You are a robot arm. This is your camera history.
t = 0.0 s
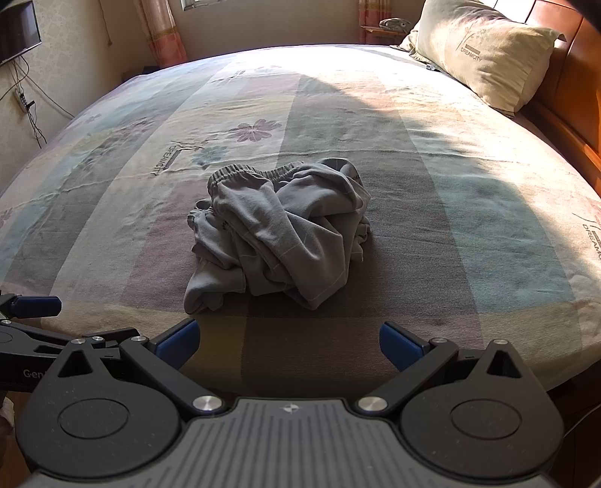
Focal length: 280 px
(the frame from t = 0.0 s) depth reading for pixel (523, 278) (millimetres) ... 255
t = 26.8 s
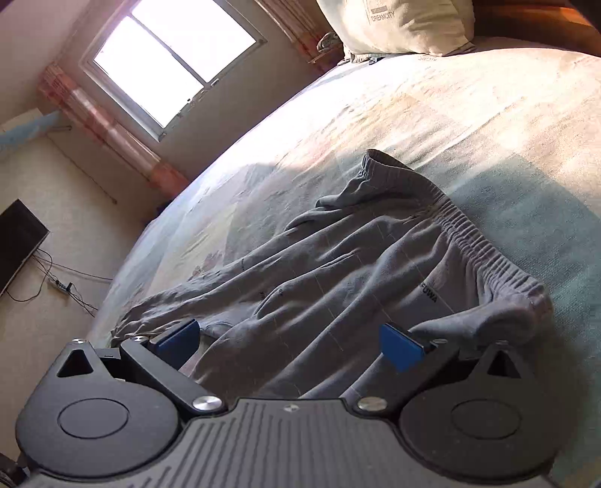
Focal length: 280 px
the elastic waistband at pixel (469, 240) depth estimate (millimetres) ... 160
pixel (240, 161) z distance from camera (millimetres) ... 884
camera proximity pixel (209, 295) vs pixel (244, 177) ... pixel (209, 295)
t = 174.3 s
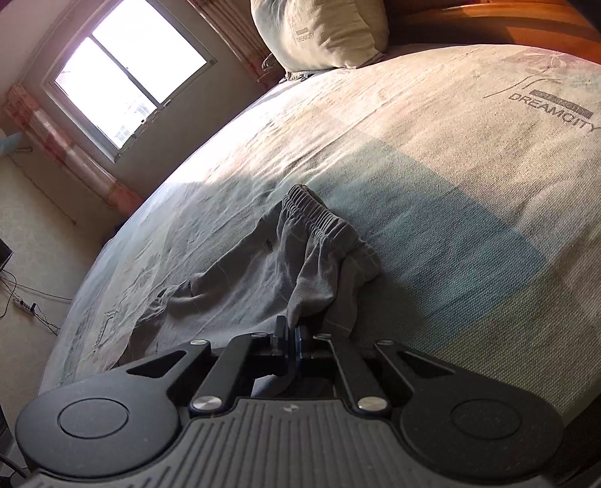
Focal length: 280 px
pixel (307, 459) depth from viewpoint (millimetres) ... 41
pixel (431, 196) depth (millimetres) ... 182
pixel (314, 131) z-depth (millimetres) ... 424
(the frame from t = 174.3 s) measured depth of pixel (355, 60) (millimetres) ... 536
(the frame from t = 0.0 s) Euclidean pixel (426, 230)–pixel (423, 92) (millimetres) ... 564
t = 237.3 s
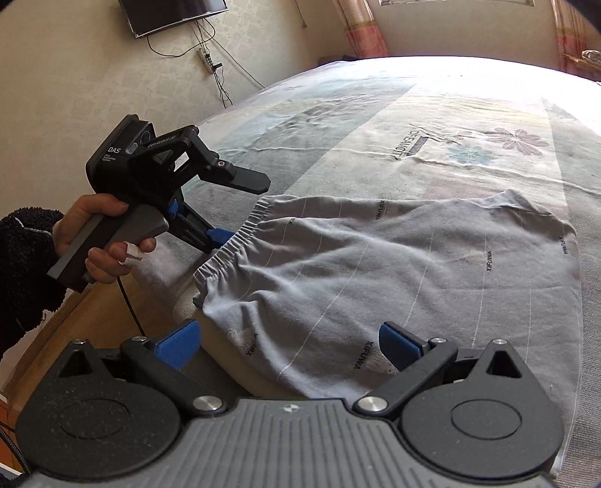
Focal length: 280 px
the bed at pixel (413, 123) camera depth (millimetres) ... 411
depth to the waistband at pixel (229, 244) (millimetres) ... 264
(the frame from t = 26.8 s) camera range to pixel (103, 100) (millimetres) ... 1982
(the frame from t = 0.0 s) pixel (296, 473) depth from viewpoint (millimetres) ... 38
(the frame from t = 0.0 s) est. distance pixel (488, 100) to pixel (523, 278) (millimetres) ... 647
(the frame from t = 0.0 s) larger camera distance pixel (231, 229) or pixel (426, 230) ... pixel (426, 230)
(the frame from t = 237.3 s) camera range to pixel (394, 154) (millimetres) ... 354
